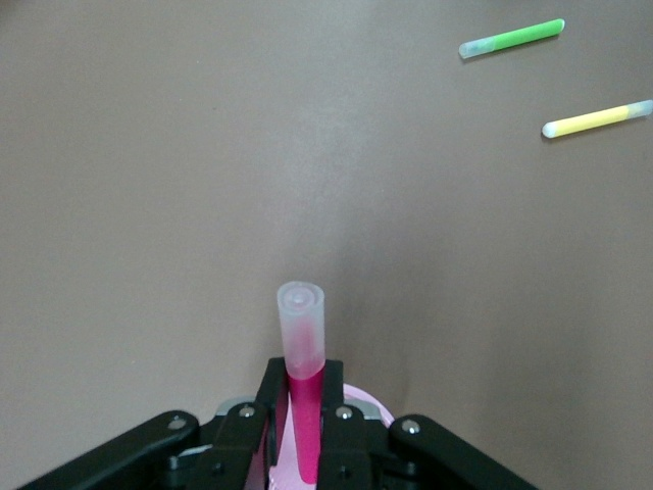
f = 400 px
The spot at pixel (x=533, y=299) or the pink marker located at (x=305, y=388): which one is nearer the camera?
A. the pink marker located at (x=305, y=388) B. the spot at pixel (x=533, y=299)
A. the pink marker located at (x=305, y=388)
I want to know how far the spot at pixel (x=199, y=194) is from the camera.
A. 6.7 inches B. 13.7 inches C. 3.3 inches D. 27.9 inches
B. 13.7 inches
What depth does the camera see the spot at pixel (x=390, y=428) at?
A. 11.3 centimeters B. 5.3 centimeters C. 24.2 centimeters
A. 11.3 centimeters
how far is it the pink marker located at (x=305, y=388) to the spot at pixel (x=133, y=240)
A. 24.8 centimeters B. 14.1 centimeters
A. 24.8 centimeters
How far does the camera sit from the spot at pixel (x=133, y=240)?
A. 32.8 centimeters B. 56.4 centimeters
A. 32.8 centimeters
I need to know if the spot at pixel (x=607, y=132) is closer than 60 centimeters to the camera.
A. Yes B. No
A. Yes
